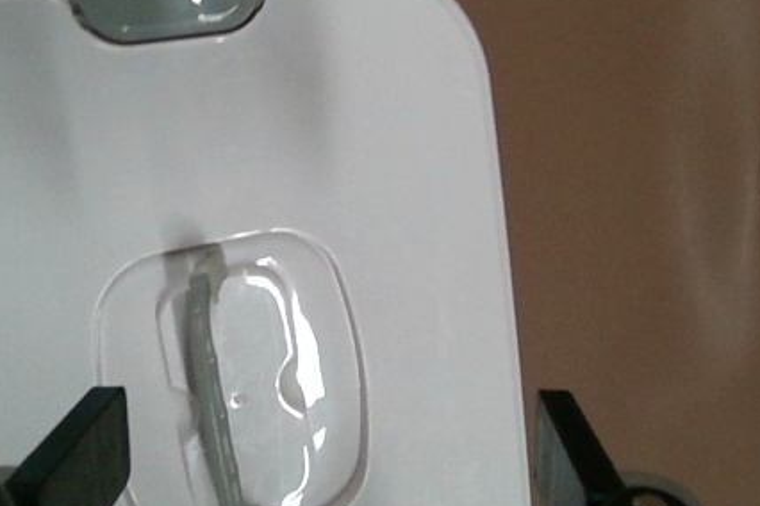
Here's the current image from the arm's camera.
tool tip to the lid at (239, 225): 11.0 centimeters
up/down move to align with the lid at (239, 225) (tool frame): up by 3.2 centimeters
